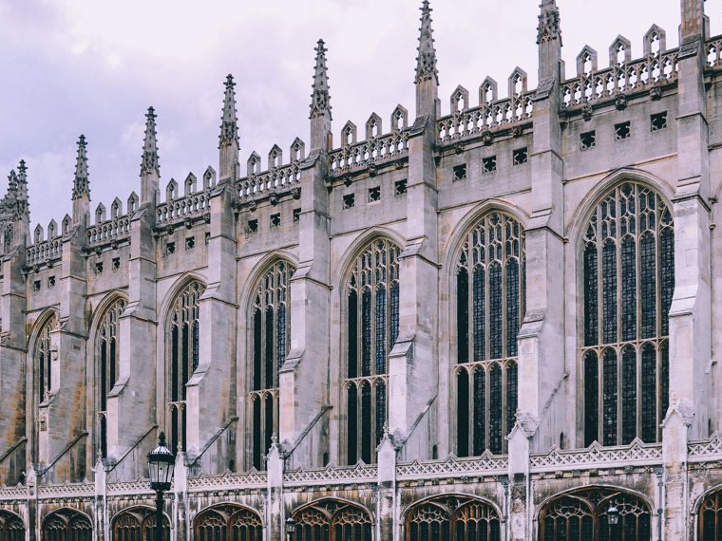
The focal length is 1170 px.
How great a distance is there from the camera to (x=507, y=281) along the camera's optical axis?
46195mm

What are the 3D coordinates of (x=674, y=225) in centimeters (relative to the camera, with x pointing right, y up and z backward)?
(1069, 154, -4021)

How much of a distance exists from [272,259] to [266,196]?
115 inches

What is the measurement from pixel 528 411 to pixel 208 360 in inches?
707

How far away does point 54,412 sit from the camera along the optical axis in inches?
2388

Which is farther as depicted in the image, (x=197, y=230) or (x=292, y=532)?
(x=197, y=230)

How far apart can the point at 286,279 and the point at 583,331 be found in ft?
51.7

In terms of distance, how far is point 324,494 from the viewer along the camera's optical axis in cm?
4553

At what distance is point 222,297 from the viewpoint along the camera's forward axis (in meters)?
54.4

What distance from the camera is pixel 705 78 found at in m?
41.3

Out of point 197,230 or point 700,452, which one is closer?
point 700,452

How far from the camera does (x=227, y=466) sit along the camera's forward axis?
53.1 m

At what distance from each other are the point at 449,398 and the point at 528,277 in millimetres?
6359

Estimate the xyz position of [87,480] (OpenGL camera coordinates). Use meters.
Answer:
(-13.49, -10.40, -57.50)

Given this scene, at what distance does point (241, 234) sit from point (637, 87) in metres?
20.8

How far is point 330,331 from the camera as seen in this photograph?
51.3 metres

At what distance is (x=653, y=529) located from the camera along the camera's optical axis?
3693 cm

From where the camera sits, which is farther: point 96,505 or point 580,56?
point 96,505

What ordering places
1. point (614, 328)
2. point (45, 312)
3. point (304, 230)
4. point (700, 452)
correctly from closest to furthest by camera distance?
point (700, 452), point (614, 328), point (304, 230), point (45, 312)

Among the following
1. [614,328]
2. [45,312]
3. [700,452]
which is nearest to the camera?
[700,452]

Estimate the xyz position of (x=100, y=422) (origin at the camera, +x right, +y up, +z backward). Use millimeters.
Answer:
(-13893, -8123, -62030)

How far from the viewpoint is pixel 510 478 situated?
4037 centimetres

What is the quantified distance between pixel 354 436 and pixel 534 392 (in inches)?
435
